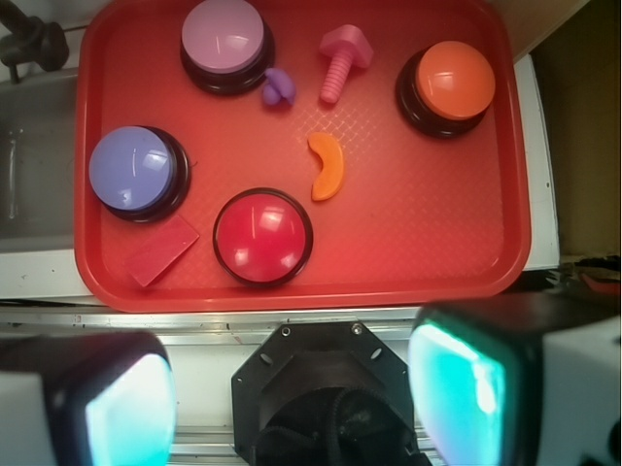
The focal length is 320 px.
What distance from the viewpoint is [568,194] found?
291 mm

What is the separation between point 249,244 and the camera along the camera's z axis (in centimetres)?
25.6

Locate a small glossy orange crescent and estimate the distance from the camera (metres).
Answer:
[328,165], 0.280 metres

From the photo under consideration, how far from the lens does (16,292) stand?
29.4 centimetres

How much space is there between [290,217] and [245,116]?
0.357ft

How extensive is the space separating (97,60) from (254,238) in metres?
0.231

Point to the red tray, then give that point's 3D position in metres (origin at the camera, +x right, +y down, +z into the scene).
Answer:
(407, 243), at (0.103, 0.005, 0.292)

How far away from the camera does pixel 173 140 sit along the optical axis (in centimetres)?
28.0

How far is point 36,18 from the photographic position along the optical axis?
0.869ft

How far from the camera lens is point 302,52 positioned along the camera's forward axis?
29.5 centimetres

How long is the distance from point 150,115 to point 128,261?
137mm

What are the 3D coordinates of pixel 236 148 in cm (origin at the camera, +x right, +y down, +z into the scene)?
(-5.4, -8.2, 29.2)

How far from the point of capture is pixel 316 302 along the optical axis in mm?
281

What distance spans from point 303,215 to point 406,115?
133 mm

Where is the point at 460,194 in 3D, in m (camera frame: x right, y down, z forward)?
(0.153, -0.040, 0.294)

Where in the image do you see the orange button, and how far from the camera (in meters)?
[449,84], 0.264 meters

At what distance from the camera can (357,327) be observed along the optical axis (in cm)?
27.5
